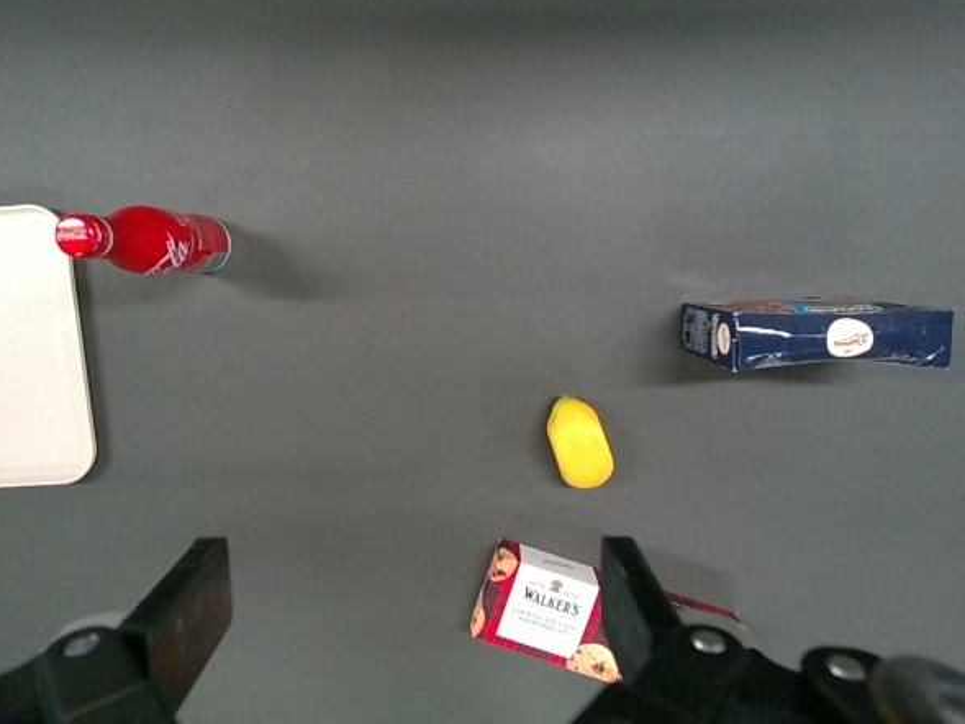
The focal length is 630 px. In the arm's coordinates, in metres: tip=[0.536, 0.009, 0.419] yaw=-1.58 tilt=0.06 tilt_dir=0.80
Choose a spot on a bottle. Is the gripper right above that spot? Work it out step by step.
Bottle: at (146, 241)
Where the gripper would land: (461, 351)
Error right in the image ≈ -0.208 m
Error up in the image ≈ 0.095 m
Image right, in the arm's axes = (cos(yaw), sin(yaw)) = (cos(-1.58), sin(-1.58)) = (-0.009, -1.000)
Image up, in the arm's axes = (-sin(yaw), cos(yaw)) = (1.000, -0.009)
Move = error right * image right + error up * image up = -0.208 * (-0.009, -1.000) + 0.095 * (1.000, -0.009) = (0.097, 0.207) m
New position = tip + move = (0.536, 0.009) + (0.097, 0.207) = (0.633, 0.216) m
Length of the move = sqrt(0.097^2 + 0.207^2) = 0.229 m
Lined up (within 0.02 m)? 0.229 >= 0.02, so no
